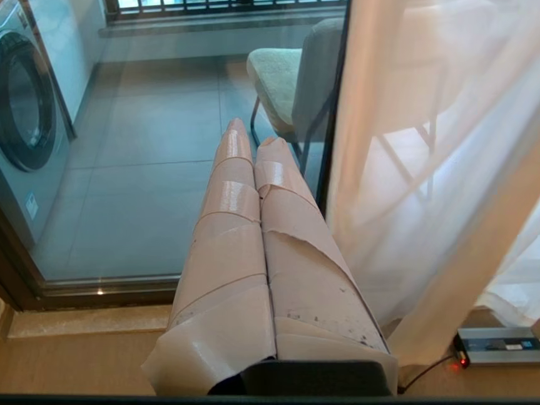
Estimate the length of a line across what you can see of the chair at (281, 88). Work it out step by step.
Real span ≈ 15.0 cm
Edge pixels: (254, 84), (328, 96)
Span in pixels = √((328 - 254)² + (96 - 84)²) = 75 px
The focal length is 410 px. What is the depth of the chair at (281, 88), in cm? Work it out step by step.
Depth = focal length × real span / span in pixels = 410 × 15.0 / 75 = 82.0 cm
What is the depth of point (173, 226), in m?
1.121
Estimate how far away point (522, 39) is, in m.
0.619
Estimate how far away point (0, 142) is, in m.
0.905
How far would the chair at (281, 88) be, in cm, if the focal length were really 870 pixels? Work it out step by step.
Depth = focal length × real span / span in pixels = 870 × 15.0 / 75 = 174.0 cm
